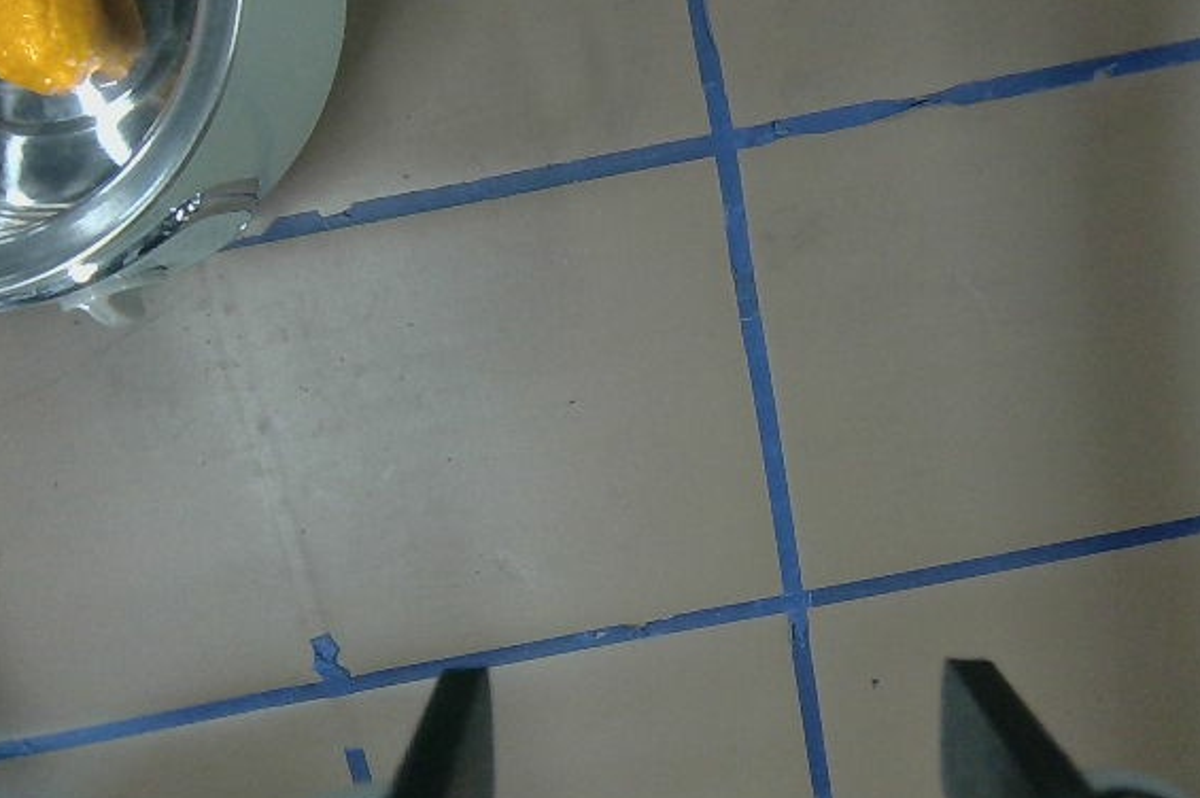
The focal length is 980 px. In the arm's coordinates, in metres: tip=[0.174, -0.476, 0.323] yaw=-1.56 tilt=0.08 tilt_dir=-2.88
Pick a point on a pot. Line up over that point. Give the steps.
Pot: at (226, 122)
Spot straight below the gripper: (653, 358)
Offset right in the picture ≈ -0.146 m
Offset up in the picture ≈ 0.106 m
Picture right, in the arm's axes = (cos(yaw), sin(yaw)) = (cos(-1.56), sin(-1.56)) = (0.011, -1.000)
Picture up, in the arm's axes = (-sin(yaw), cos(yaw)) = (1.000, 0.011)
Move = offset right × picture right + offset up × picture up = -0.146 × (0.011, -1.000) + 0.106 × (1.000, 0.011) = (0.104, 0.147) m
New position = tip + move = (0.174, -0.476) + (0.104, 0.147) = (0.278, -0.329) m
Length of the move = √(0.104² + 0.147²) = 0.180 m
Lined up to begin with (within 0.02 m)? 0.180 ≥ 0.02, so no
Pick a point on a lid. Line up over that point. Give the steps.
Lid: at (56, 170)
Spot straight below the gripper: (653, 358)
Offset right in the picture ≈ -0.238 m
Offset up in the picture ≈ 0.092 m
Picture right, in the arm's axes = (cos(yaw), sin(yaw)) = (cos(-1.56), sin(-1.56)) = (0.011, -1.000)
Picture up, in the arm's axes = (-sin(yaw), cos(yaw)) = (1.000, 0.011)
Move = offset right × picture right + offset up × picture up = -0.238 × (0.011, -1.000) + 0.092 × (1.000, 0.011) = (0.089, 0.239) m
New position = tip + move = (0.174, -0.476) + (0.089, 0.239) = (0.263, -0.237) m
Length of the move = √(0.089² + 0.239²) = 0.255 m
Lined up to begin with (within 0.02 m)? 0.255 ≥ 0.02, so no
